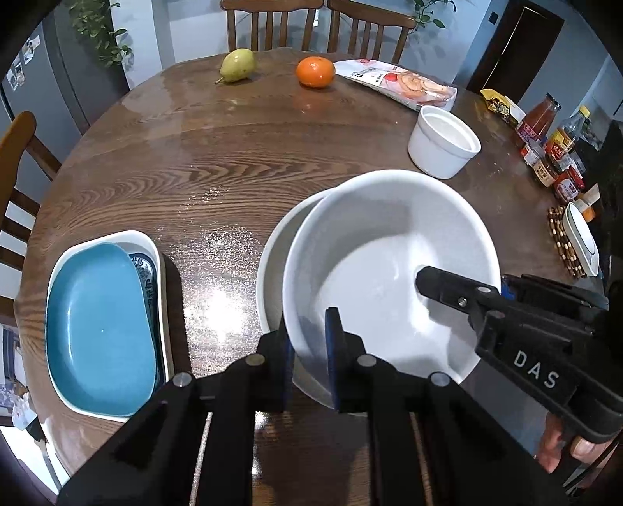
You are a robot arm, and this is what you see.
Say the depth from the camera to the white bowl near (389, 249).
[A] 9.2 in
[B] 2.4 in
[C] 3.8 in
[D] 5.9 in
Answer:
[D] 5.9 in
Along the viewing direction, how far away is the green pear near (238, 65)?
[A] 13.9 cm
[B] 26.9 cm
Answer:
[B] 26.9 cm
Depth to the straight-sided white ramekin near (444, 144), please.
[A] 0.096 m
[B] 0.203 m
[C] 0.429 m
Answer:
[B] 0.203 m
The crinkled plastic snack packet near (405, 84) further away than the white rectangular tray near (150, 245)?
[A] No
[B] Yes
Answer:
[B] Yes
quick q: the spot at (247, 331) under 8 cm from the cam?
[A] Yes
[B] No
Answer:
[B] No
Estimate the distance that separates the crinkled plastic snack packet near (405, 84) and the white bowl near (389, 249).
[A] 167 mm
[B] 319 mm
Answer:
[B] 319 mm
